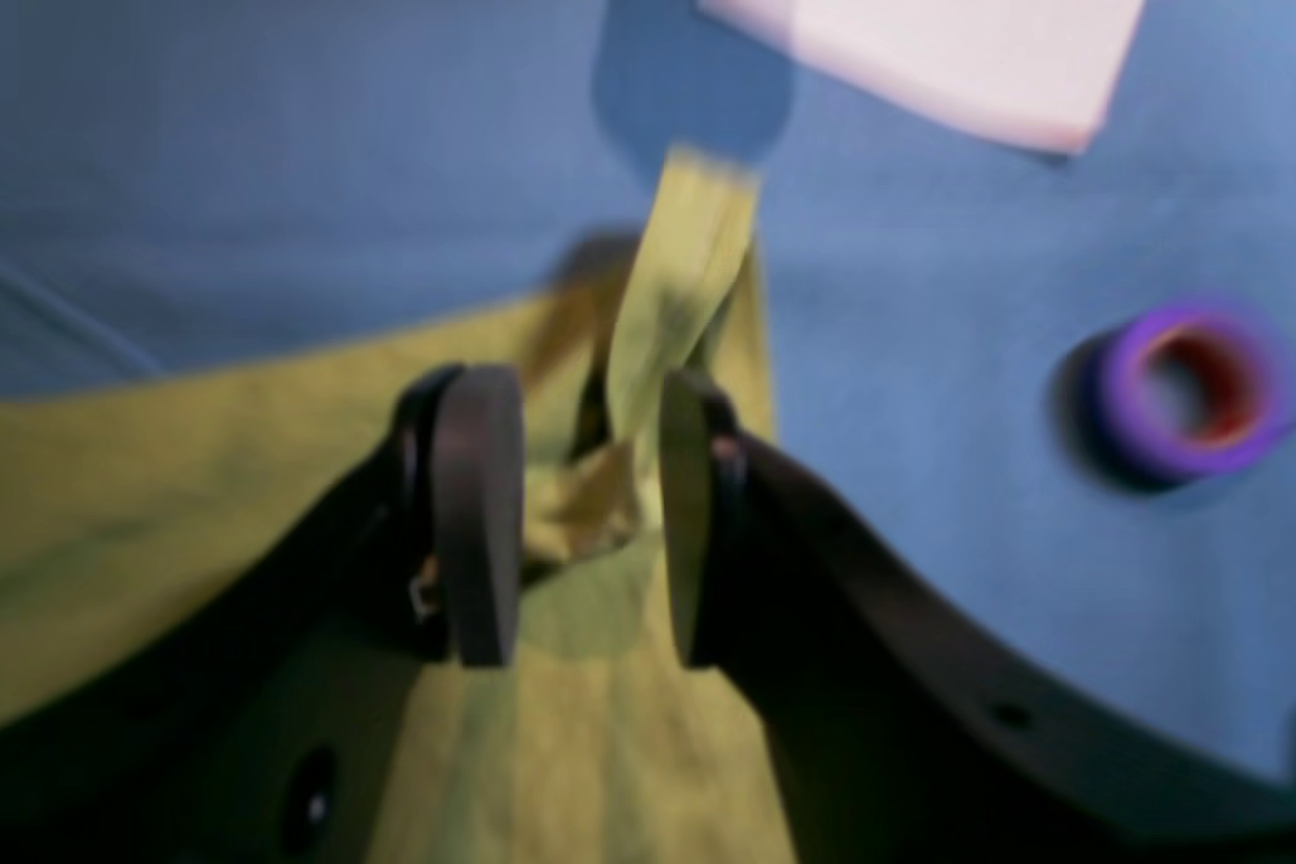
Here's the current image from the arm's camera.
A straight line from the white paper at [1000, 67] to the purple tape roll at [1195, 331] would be 104 mm long.
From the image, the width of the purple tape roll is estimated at 53 mm.
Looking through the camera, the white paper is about 226 mm away.
